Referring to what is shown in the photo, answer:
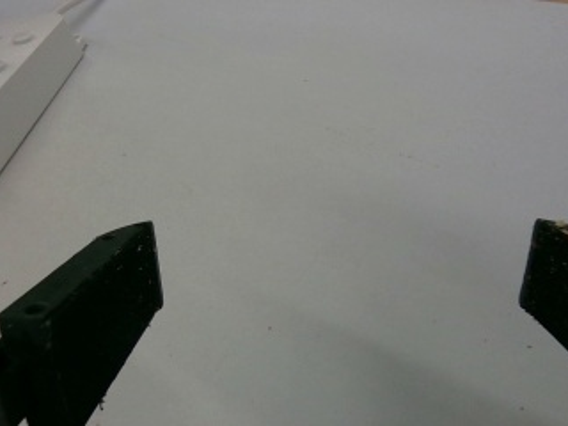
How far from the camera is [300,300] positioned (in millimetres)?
150

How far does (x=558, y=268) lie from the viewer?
0.252 feet

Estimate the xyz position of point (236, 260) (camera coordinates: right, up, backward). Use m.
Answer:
(-0.020, -0.020, -0.167)

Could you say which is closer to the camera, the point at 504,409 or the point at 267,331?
the point at 504,409

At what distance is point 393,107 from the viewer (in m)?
0.232

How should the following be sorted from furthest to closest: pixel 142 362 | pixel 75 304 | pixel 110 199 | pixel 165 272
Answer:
pixel 110 199 > pixel 165 272 > pixel 142 362 > pixel 75 304

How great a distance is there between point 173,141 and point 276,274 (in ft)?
0.380

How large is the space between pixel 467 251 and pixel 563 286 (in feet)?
0.273

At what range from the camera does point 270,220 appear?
0.590 ft

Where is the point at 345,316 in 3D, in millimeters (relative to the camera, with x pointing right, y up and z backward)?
(23, -39, -144)

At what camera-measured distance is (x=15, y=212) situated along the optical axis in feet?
0.667

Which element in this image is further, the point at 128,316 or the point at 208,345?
the point at 208,345

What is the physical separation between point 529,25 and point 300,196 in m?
0.247

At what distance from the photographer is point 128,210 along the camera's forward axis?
195mm

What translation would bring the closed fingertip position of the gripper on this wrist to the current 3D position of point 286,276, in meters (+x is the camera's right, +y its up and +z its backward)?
(-0.013, -0.019, -0.047)

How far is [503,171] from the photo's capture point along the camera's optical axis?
0.186 metres

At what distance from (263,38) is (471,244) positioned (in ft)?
0.781

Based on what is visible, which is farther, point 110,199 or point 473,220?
point 110,199

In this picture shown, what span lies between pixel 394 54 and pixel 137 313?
0.855ft

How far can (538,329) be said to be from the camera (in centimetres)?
13.2

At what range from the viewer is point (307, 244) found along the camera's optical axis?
169 mm

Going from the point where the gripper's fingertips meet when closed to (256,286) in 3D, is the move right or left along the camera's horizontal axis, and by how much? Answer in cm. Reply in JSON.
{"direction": "left", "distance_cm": 2.5}

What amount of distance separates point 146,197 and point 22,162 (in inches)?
3.63

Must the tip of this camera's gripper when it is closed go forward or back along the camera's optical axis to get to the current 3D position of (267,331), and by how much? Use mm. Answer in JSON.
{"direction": "forward", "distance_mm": 32}

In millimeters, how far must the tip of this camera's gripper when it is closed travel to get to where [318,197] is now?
76

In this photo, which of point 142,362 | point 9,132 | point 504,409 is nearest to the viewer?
point 504,409

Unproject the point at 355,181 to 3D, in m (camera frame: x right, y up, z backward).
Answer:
(0.036, 0.015, -0.191)
